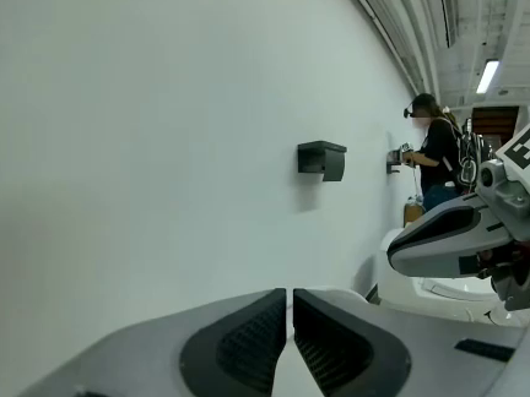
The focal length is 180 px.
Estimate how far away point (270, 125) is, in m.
0.537
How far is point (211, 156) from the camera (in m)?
0.417
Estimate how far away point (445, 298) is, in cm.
67.3
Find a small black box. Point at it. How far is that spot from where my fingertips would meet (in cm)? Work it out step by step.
Where the fingertips would meet: at (297, 284), depth: about 11.0 cm
Small black box: at (320, 158), depth: about 57.7 cm
Forward = object depth - fingertip depth = 57.7 - 11.0 = 46.7 cm
Right of the fingertips: about 10.8 cm
Down from the fingertips: about -18.2 cm
Total distance = sqrt(forward^2 + right^2 + down^2) = sqrt(46.7^2 + 10.8^2 + (-18.2)^2) = 51.3 cm
